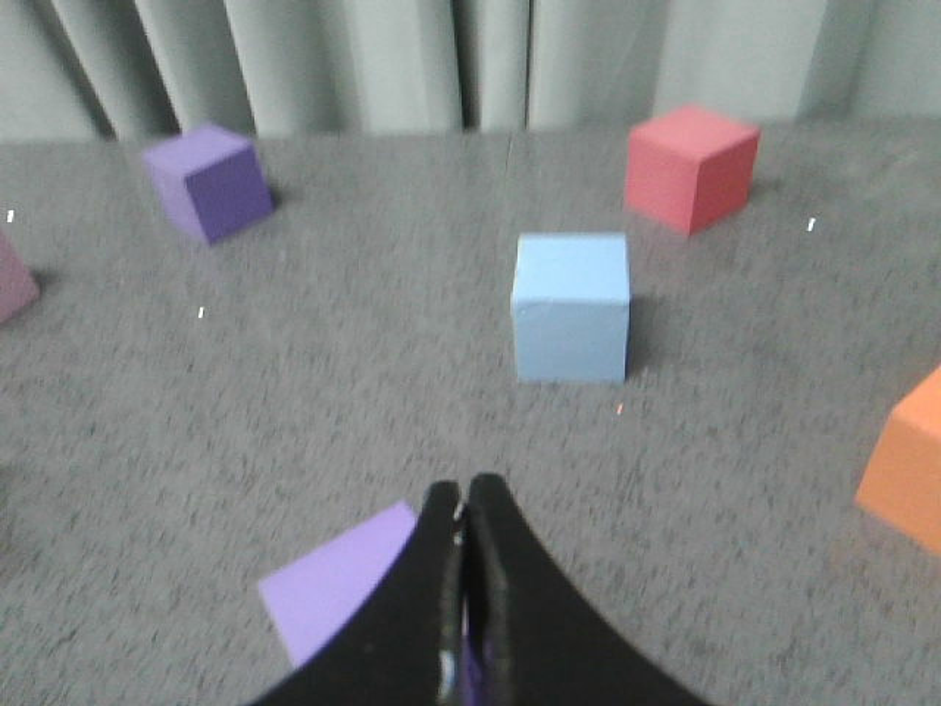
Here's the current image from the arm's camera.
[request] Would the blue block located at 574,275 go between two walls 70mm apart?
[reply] yes
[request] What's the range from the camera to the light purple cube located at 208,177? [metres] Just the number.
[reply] 0.518
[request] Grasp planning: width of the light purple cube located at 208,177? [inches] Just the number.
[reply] 3.2
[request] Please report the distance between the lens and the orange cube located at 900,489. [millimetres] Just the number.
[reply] 311
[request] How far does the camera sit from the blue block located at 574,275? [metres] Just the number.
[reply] 0.384
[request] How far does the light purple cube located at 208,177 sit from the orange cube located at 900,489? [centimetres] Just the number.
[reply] 45.9
